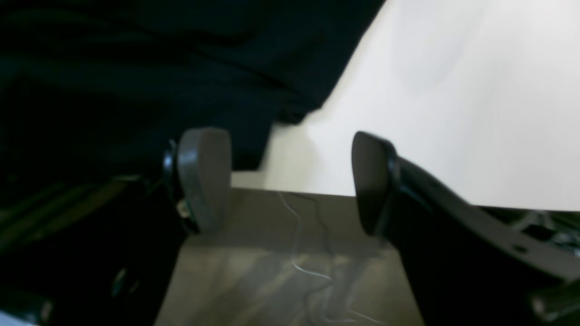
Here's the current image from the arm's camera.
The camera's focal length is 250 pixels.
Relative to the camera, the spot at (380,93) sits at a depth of 19.3cm.
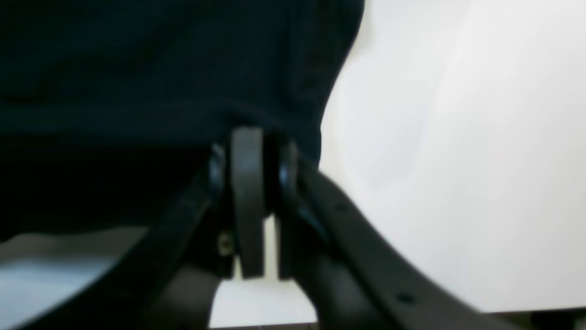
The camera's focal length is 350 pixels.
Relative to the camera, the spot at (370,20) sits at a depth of 25.6cm.
